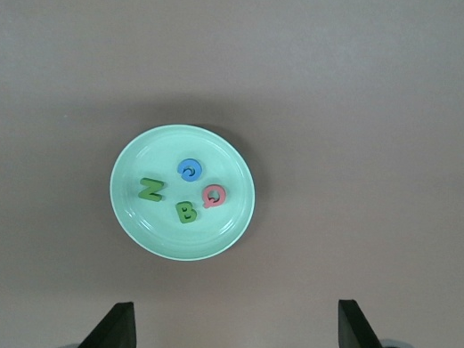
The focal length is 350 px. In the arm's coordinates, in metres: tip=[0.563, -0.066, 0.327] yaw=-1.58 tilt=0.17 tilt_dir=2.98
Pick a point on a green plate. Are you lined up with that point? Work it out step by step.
Green plate: at (157, 199)
Spot straight below the gripper: (255, 156)
Error right in the image ~ -0.140 m
Error up in the image ~ -0.059 m
Image right, in the arm's axes = (cos(yaw), sin(yaw)) = (cos(-1.58), sin(-1.58)) = (-0.009, -1.000)
Image up, in the arm's axes = (-sin(yaw), cos(yaw)) = (1.000, -0.009)
Move = error right * image right + error up * image up = -0.140 * (-0.009, -1.000) + (-0.059) * (1.000, -0.009) = (-0.058, 0.141) m
New position = tip + move = (0.563, -0.066) + (-0.058, 0.141) = (0.505, 0.075) m
Distance to move = sqrt((-0.058)**2 + 0.141**2) = 0.152 m
Lined up (within 0.02 m)? 0.152 >= 0.02, so no
